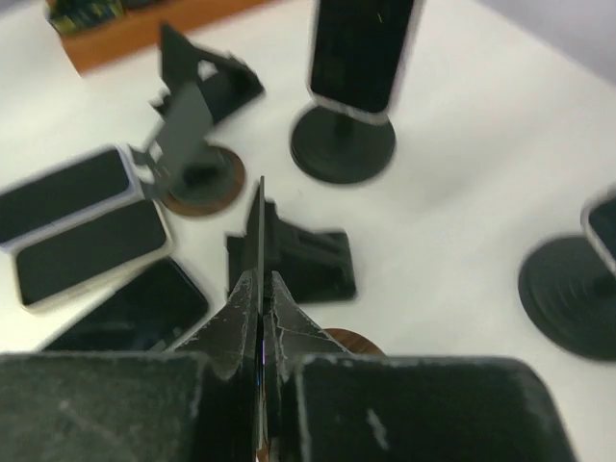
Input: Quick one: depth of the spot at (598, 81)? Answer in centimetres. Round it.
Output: 50 centimetres
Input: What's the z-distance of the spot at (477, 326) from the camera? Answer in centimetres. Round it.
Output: 37 centimetres
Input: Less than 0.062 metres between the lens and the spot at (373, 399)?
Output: Yes
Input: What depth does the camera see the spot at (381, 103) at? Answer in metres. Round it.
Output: 0.31 metres
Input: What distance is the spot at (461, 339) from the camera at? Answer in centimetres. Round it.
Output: 36 centimetres
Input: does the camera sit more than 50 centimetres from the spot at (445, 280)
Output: No
